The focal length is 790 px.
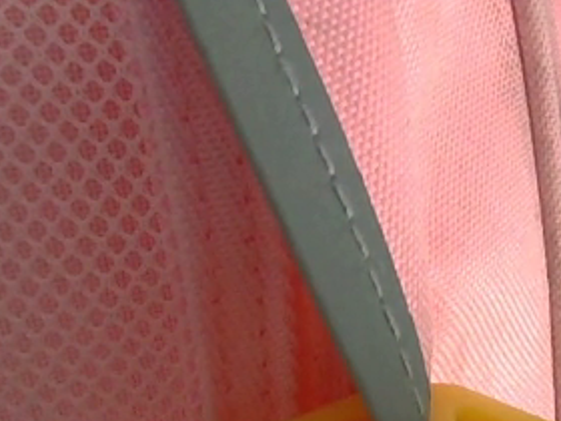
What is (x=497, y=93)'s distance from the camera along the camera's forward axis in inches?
5.31

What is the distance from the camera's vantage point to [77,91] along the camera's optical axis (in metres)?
0.110

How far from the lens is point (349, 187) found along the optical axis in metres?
0.074

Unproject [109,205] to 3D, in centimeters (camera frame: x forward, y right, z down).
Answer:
(11.1, -2.3, -0.1)

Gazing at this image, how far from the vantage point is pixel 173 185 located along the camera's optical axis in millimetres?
109

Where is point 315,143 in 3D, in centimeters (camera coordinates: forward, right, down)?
(7.3, 0.3, -0.6)

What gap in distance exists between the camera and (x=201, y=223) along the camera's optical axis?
10.8 centimetres

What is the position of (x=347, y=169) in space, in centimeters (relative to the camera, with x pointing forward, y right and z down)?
(7.4, 0.6, -0.4)

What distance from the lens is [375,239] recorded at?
77mm

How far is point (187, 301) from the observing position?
0.364ft

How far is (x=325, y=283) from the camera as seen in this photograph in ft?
0.241

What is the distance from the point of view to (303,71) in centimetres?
7.4
